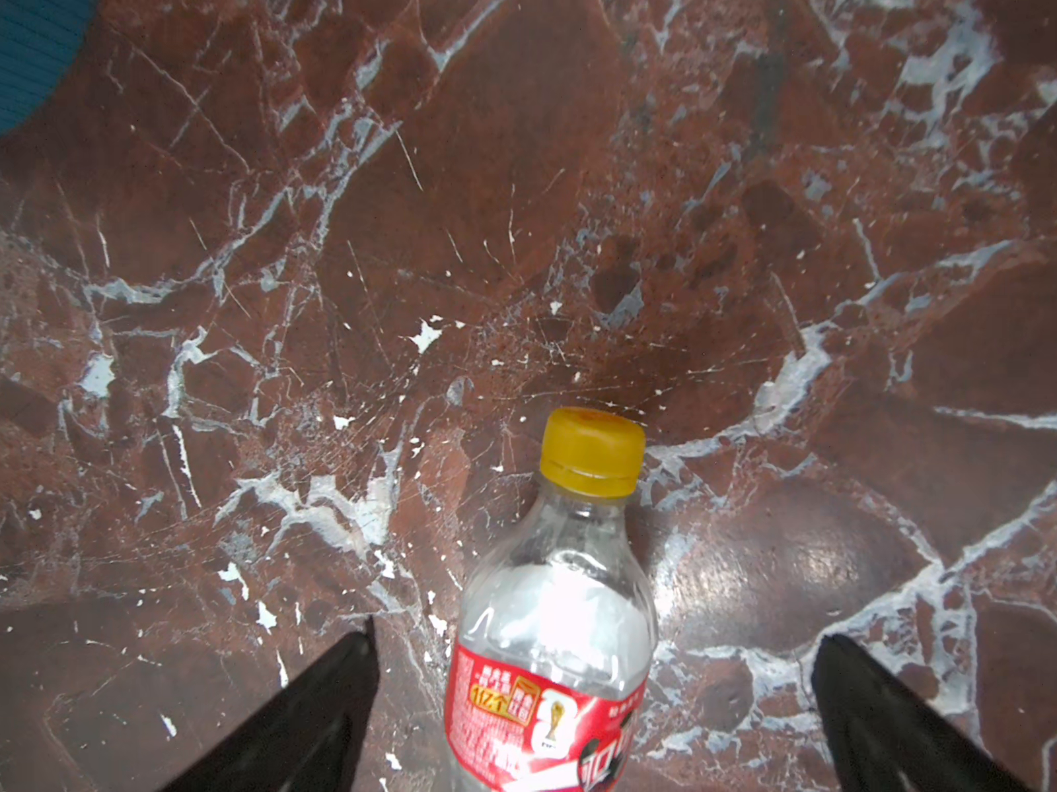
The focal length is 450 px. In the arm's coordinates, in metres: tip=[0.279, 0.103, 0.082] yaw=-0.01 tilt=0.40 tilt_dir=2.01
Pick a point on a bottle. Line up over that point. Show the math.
Bottle: pixel (559, 625)
Going straight down, the gripper lands at: (605, 576)
Offset right in the image ≈ -0.012 m
Offset up in the image ≈ -0.011 m
Image right, in the arm's axes = (cos(yaw), sin(yaw)) = (cos(-0.01), sin(-0.01)) = (1.000, -0.010)
Image up, in the arm's axes = (-sin(yaw), cos(yaw)) = (0.010, 1.000)
Move = offset right * image right + offset up * image up = -0.012 * (1.000, -0.010) + (-0.011) * (0.010, 1.000) = (-0.012, -0.011) m
New position = tip + move = (0.279, 0.103) + (-0.012, -0.011) = (0.267, 0.092) m
Distance to move = sqrt((-0.012)^2 + (-0.011)^2) = 0.016 m
Already lined up (within 0.02 m)? 0.016 < 0.02, so yes
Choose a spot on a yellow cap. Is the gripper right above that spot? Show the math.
Yellow cap: pixel (594, 443)
Going straight down, the gripper lands at: (605, 576)
Offset right in the image ≈ -0.002 m
Offset up in the image ≈ 0.036 m
Image right, in the arm's axes = (cos(yaw), sin(yaw)) = (cos(-0.01), sin(-0.01)) = (1.000, -0.010)
Image up, in the arm's axes = (-sin(yaw), cos(yaw)) = (0.010, 1.000)
Move = offset right * image right + offset up * image up = -0.002 * (1.000, -0.010) + 0.036 * (0.010, 1.000) = (-0.002, 0.036) m
New position = tip + move = (0.279, 0.103) + (-0.002, 0.036) = (0.277, 0.139) m
Distance to move = sqrt((-0.002)^2 + 0.036^2) = 0.036 m
Lined up (within 0.02 m)? 0.036 >= 0.02, so no
